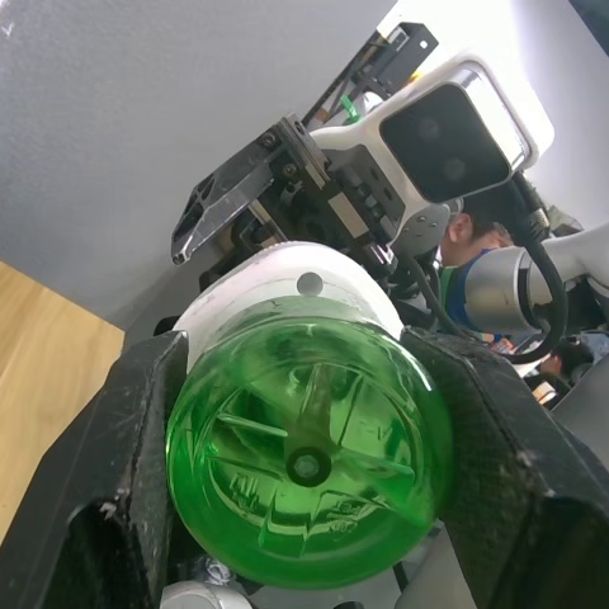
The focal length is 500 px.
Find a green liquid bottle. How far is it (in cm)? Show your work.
Pixel: (310, 437)
Edges: (196, 361), (418, 540)
Size in pixels = √((418 − 196)² + (540 − 361)²) = 285 px
Physical size ≈ 4.4 cm
Depth = focal length × physical size ÷ size in pixels = 500 × 4.4 ÷ 285 = 7.7 cm
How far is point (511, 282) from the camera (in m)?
0.307
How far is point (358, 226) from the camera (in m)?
0.191
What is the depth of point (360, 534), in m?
0.077
